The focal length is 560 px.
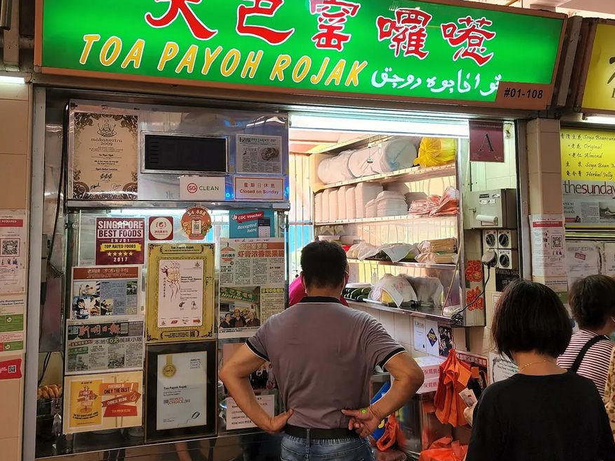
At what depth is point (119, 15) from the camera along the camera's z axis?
2.47 m

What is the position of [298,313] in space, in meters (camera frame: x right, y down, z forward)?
(-0.04, 0.34, 2.27)

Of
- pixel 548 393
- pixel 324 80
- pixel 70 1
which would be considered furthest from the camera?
pixel 324 80

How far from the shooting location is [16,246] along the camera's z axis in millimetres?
2470

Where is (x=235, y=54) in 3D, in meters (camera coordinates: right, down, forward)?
(-0.34, -0.83, 2.66)

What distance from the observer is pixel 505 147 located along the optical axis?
3534mm

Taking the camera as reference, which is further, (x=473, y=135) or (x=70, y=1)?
(x=473, y=135)

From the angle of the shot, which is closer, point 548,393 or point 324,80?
point 548,393

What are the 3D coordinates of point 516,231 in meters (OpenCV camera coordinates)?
(1.32, 0.01, 3.51)

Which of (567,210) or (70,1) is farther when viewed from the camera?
(567,210)

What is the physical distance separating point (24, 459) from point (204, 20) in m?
2.13

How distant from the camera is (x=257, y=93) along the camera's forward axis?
2830 millimetres

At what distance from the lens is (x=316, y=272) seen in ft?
7.56

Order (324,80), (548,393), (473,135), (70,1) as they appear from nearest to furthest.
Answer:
(548,393) < (70,1) < (324,80) < (473,135)

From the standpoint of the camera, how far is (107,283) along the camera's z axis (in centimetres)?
276

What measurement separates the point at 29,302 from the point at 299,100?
5.29ft

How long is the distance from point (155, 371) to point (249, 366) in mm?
724

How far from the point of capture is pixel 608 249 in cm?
377

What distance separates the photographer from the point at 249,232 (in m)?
2.99

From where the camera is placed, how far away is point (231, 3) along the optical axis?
102 inches

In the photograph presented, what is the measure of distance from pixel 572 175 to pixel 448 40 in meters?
1.46

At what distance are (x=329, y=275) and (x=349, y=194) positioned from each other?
3.43 meters

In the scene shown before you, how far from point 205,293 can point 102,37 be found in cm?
130
